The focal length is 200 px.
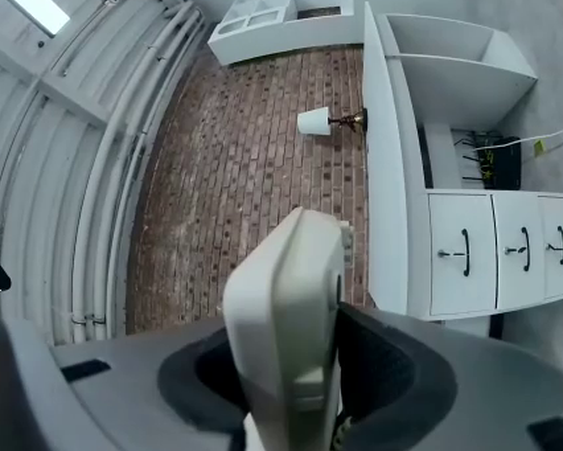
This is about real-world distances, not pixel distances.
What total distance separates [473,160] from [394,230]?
0.862 m

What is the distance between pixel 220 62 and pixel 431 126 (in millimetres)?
1898

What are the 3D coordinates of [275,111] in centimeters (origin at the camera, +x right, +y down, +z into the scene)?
(-5.5, -76.9, 124.0)

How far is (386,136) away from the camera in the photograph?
503 mm

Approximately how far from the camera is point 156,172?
1.510 m

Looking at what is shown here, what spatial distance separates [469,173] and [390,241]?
784 millimetres

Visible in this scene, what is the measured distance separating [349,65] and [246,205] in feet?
4.053

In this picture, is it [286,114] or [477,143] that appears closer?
[477,143]

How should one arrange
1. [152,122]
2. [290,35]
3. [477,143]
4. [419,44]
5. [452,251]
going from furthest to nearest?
[152,122], [290,35], [477,143], [419,44], [452,251]

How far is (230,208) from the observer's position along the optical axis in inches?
47.87

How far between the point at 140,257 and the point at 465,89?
219.7cm

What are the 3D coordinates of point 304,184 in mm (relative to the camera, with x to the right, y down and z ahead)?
(127, -228, 1091)

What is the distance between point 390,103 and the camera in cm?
41.1

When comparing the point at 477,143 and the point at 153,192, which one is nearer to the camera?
the point at 477,143

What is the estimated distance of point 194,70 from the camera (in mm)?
1659

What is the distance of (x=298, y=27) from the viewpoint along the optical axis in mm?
1033

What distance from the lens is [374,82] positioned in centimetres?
59.4

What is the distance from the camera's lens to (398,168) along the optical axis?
1.310 feet

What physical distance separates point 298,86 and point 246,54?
59.6cm

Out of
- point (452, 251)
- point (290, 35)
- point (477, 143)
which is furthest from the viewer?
point (290, 35)

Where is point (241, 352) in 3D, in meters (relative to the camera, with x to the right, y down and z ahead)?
(-0.016, 0.047, 0.069)

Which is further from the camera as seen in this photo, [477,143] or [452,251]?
[477,143]

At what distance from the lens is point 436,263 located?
0.380m
